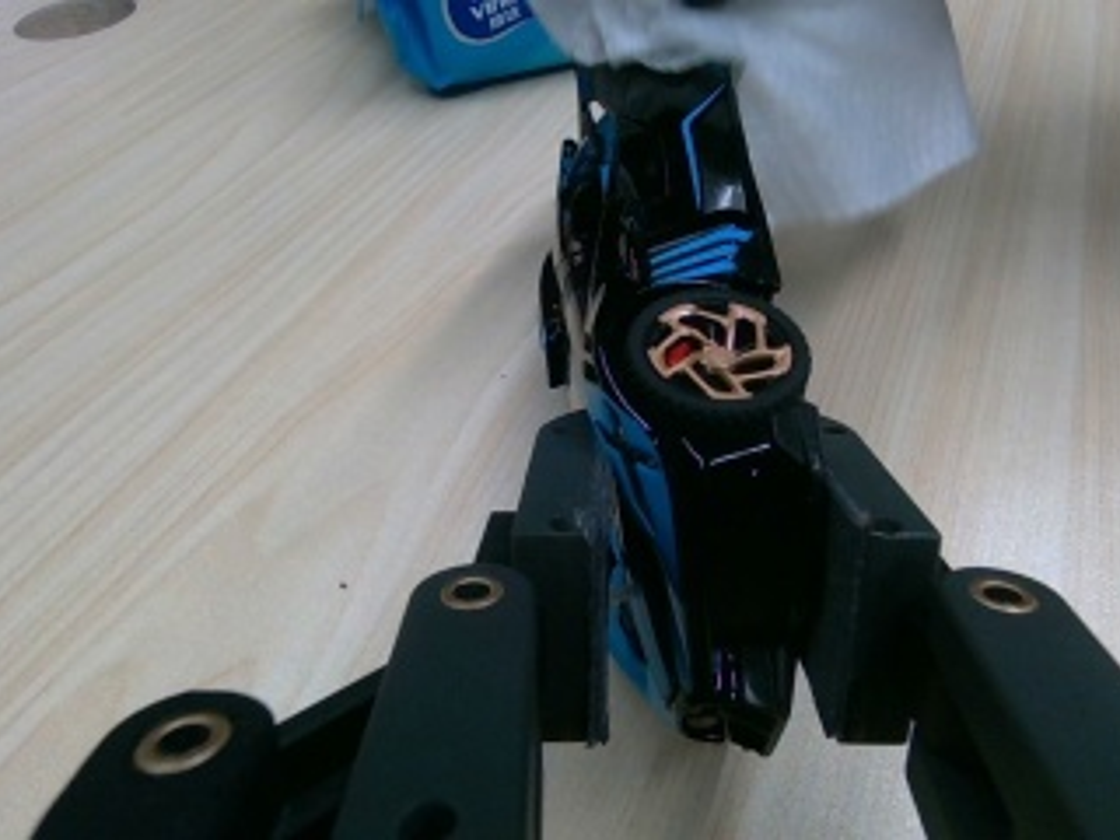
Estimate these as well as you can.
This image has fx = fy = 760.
An arrow drawn on the photo from the dark toy car at (x=677, y=355) to the white wipe at (x=855, y=117) points which way horizontally, right or left?
1) right
2) left
1) right

Is the x-value of the dark toy car at (x=677, y=355) larger than that of the white wipe at (x=855, y=117) in the image?
1) yes
2) no
2) no

